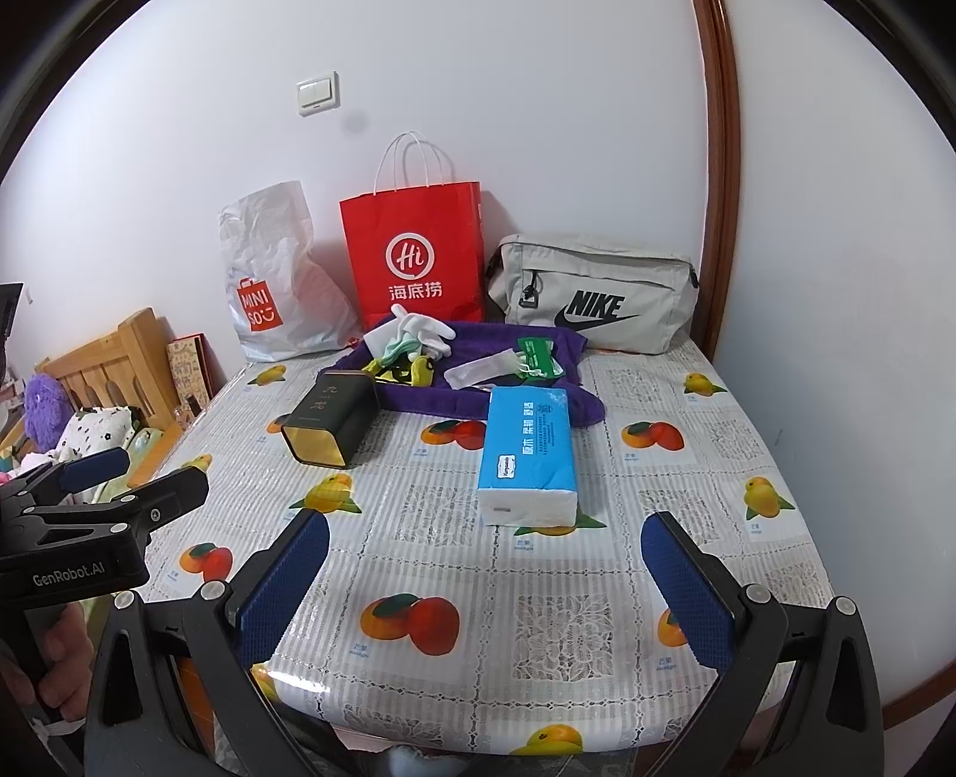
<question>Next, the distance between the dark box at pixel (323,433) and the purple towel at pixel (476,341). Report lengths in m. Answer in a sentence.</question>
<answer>The distance is about 0.330 metres.</answer>
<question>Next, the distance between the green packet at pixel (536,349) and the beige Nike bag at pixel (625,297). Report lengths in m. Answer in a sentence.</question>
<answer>The distance is about 0.181 metres.</answer>
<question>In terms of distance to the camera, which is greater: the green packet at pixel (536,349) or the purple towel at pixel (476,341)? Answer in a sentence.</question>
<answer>The purple towel is more distant.</answer>
